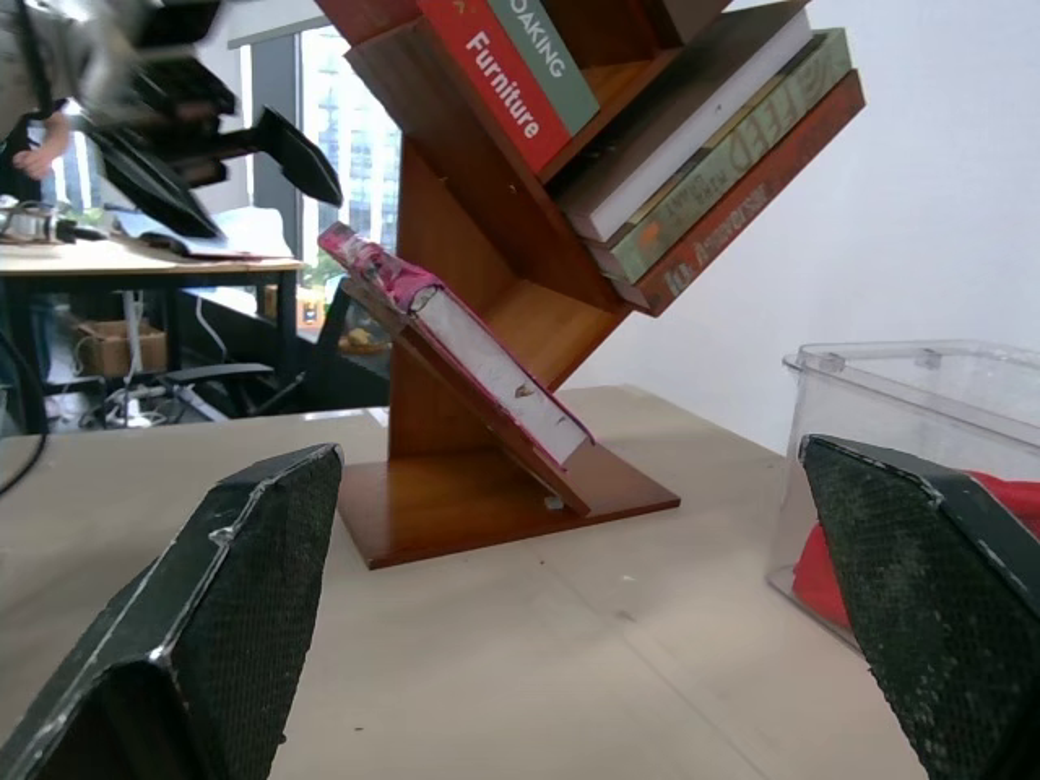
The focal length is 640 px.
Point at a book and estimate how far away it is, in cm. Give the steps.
Pixel: (467, 28)
Opposite edges: (474, 88), (522, 57)
Span in the image = √((522 - 474)² + (88 - 57)²) = 57 px
Real span ≈ 3.7 cm
Distance = focal length × real span / span in the image = 640 × 3.7 / 57 = 41.5 cm
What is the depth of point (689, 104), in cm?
44.6
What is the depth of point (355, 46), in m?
0.47
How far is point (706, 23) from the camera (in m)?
0.42
